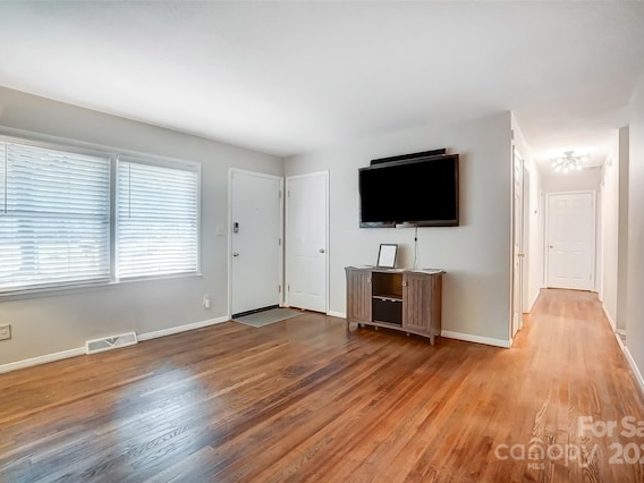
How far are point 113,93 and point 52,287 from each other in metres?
1.83

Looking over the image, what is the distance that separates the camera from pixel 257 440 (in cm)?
189

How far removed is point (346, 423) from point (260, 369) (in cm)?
110

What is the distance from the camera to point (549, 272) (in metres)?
7.11

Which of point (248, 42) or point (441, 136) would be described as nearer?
point (248, 42)

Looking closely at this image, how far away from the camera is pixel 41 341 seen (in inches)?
122

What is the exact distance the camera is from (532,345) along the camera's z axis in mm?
3437

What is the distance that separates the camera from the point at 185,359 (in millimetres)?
3153

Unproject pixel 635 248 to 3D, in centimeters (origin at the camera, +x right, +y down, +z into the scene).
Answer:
(255, 6, 265)

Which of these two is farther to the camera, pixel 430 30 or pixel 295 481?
pixel 430 30

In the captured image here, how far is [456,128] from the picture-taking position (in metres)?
3.69

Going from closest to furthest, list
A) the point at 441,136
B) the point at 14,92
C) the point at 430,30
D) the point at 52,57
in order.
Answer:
1. the point at 430,30
2. the point at 52,57
3. the point at 14,92
4. the point at 441,136

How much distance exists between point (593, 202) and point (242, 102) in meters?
7.06

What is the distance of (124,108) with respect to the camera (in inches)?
132

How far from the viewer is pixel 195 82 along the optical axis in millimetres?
2767

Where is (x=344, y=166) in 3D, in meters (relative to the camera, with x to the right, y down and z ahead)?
(0.31, -1.04, 4.64)

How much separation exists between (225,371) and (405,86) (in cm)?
284

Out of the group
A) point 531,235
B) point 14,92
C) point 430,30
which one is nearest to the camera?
point 430,30

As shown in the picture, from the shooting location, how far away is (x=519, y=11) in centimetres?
183

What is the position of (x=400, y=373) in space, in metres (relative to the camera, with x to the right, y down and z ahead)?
(0.66, 1.10, 2.78)

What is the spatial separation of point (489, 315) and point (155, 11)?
3731mm

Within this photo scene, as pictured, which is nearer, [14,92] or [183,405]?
[183,405]

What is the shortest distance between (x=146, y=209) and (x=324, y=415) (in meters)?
2.96
